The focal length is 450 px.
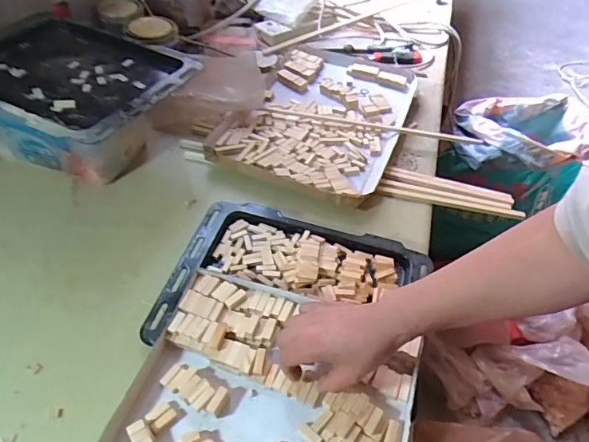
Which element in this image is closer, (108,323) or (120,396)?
(120,396)

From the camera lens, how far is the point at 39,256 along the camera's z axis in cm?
69.0

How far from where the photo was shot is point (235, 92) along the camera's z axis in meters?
0.923

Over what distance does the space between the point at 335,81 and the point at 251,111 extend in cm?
24.4

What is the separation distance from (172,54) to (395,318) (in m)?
0.613

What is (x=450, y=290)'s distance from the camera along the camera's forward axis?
42.2cm

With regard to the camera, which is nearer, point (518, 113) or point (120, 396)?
point (120, 396)

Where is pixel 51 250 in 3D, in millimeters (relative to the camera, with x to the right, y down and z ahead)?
(-368, 45, 681)

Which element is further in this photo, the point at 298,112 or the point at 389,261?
the point at 298,112

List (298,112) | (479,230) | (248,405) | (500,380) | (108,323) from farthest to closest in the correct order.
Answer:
(479,230) > (500,380) > (298,112) > (108,323) > (248,405)

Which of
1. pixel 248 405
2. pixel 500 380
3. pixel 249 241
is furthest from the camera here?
pixel 500 380

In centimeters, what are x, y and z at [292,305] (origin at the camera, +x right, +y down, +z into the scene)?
(-0.3, 11.0, 58.1)

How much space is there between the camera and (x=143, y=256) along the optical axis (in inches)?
27.25

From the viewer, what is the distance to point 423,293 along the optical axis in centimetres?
44.0

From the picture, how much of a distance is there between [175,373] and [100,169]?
417mm

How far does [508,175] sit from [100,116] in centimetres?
101.0

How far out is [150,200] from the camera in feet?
2.545

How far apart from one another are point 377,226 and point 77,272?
1.549 feet

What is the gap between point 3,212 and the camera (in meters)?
0.808

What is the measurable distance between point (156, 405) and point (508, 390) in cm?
104.2

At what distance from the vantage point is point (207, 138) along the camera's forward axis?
0.876m

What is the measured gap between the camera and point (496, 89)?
2637 mm

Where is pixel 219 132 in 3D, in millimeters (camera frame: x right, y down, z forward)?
(-149, -178, 900)
